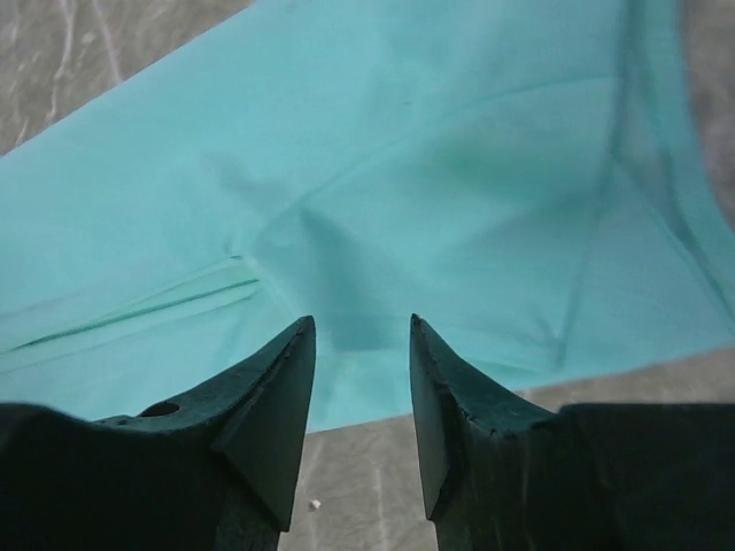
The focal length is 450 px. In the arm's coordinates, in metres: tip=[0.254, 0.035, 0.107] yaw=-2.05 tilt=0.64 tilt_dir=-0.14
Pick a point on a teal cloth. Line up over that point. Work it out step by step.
Teal cloth: pixel (478, 165)
Going straight down, the gripper lands at: (413, 258)
Gap right in the picture: about 0.031 m
Gap up in the picture: about 0.049 m
Picture right, in the arm's axes = (cos(yaw), sin(yaw)) = (cos(-2.05), sin(-2.05)) = (-0.461, -0.887)
Picture up, in the arm's axes = (-sin(yaw), cos(yaw)) = (0.887, -0.461)
Move = gap right * picture right + gap up * picture up = 0.031 * (-0.461, -0.887) + 0.049 * (0.887, -0.461) = (0.029, -0.050) m
Target = tip + move = (0.254, 0.035) + (0.029, -0.050) = (0.283, -0.015) m
Distance to move = sqrt(0.029^2 + (-0.050)^2) = 0.058 m
Lined up before the move (within 0.02 m)? 0.058 >= 0.02, so no
